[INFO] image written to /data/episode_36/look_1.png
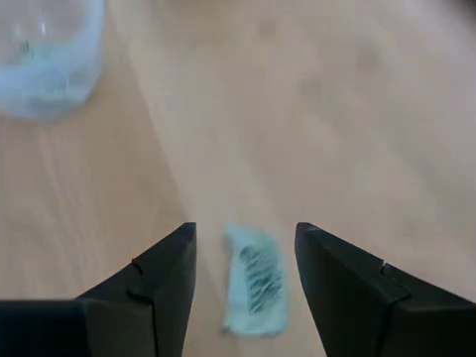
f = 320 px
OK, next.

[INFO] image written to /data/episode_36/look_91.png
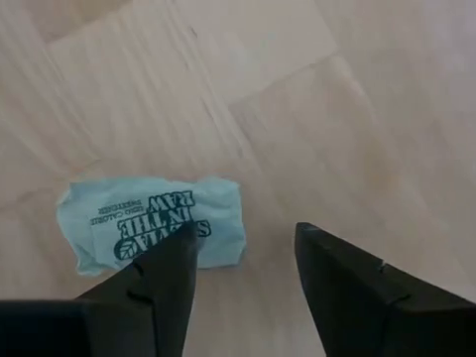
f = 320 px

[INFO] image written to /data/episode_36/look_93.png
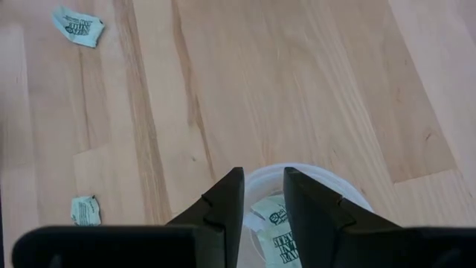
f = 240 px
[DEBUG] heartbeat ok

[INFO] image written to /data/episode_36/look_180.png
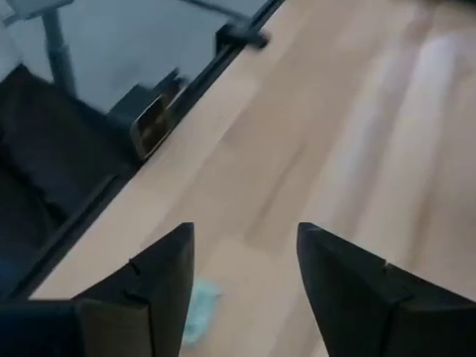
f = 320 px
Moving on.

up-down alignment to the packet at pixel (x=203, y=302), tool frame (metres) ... 0.097 down
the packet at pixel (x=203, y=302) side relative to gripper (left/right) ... left
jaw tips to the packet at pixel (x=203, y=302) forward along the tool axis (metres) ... 0.079
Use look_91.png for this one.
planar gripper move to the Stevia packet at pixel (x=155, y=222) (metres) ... 0.031 to the left and 0.004 up
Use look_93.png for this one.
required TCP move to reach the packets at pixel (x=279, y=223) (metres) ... 0.020 to the right, 0.072 down and 0.054 forward
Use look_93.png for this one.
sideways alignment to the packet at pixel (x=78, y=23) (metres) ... 0.186 to the left
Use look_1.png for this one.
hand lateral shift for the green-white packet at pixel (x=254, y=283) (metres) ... 0.010 to the right
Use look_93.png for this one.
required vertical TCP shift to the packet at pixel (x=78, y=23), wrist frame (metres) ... 0.078 up
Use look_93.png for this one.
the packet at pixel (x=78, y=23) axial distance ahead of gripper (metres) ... 0.189
